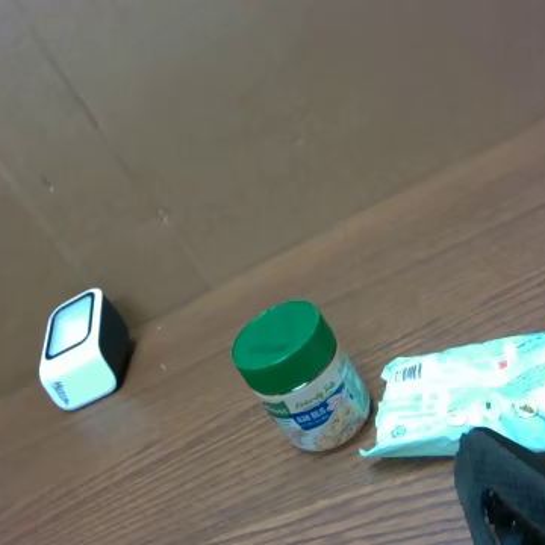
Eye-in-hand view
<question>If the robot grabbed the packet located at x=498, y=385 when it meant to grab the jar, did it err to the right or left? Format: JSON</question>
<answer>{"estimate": "right"}</answer>
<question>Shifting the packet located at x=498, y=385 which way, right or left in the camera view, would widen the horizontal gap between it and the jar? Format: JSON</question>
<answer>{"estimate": "right"}</answer>
